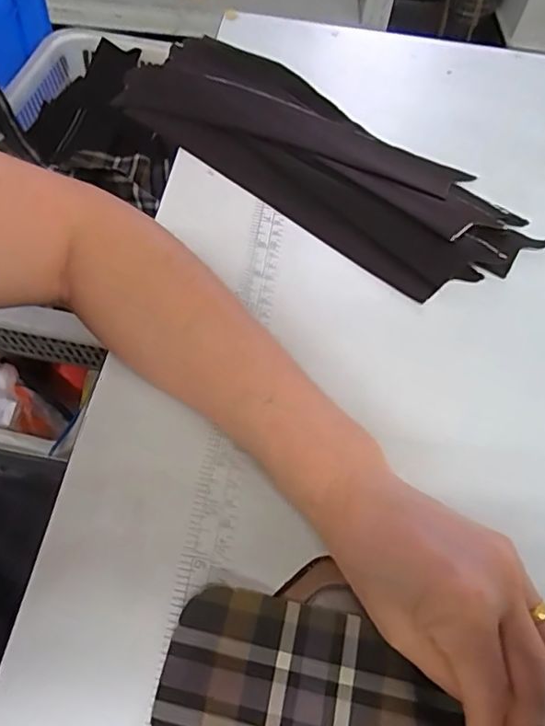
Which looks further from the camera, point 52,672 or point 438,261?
point 438,261

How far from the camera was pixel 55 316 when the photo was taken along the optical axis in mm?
458

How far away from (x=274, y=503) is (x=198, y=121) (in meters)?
0.304

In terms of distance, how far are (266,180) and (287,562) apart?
0.856ft

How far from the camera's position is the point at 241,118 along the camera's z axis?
42.7cm

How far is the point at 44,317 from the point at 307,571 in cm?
31.2

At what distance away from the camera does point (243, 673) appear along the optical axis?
242 millimetres

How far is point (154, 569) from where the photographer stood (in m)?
0.263

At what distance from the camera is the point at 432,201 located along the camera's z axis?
393 mm

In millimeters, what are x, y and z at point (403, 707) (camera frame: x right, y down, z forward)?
(53, 141, 235)

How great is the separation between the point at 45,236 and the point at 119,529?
14.9 centimetres

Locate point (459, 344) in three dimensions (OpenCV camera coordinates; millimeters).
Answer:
(115, -12, 345)

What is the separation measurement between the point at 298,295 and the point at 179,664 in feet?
0.692

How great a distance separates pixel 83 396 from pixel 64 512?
28.49 inches

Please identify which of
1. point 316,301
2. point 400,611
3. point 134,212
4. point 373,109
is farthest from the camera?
point 373,109

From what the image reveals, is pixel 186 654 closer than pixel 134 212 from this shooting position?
Yes

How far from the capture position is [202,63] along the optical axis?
458mm

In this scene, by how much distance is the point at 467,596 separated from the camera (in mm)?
203

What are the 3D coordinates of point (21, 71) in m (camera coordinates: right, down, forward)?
(-0.329, -0.383, 0.710)

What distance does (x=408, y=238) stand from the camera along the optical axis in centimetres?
37.5

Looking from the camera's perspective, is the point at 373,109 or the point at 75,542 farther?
the point at 373,109

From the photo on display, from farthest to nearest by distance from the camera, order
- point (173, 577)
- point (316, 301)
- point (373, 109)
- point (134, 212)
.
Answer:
point (373, 109) → point (316, 301) → point (134, 212) → point (173, 577)

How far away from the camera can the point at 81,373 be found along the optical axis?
964 mm
